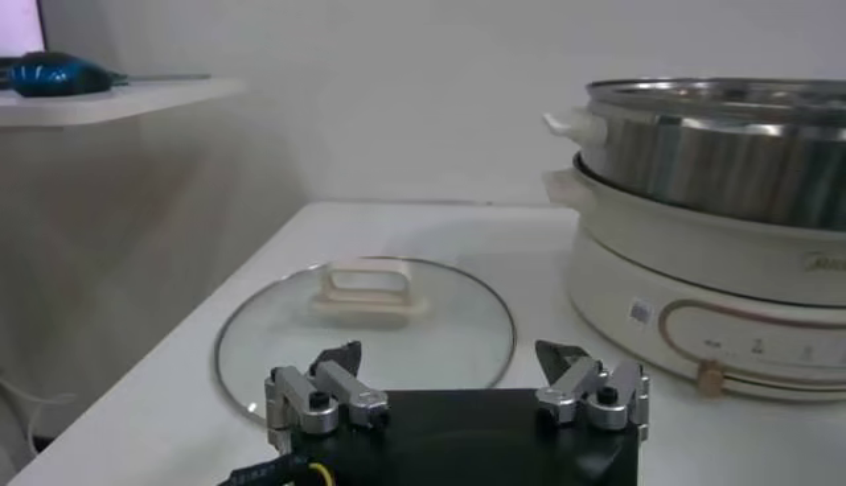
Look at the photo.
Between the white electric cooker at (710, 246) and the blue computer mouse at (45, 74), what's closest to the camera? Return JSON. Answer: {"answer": "white electric cooker"}
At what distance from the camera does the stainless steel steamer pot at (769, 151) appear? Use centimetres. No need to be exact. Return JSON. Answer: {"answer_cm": 26}
